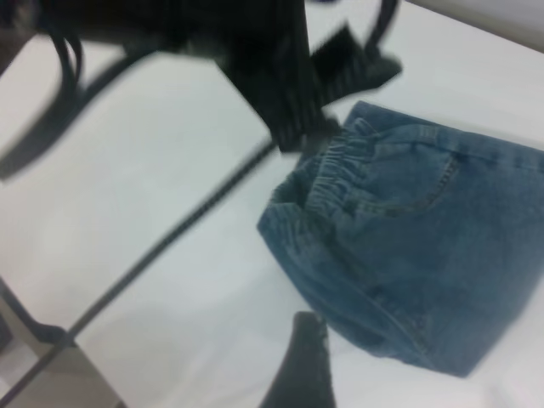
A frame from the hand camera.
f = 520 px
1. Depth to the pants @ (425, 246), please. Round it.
47cm
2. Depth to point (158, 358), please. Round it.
60cm
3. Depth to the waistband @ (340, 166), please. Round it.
53cm
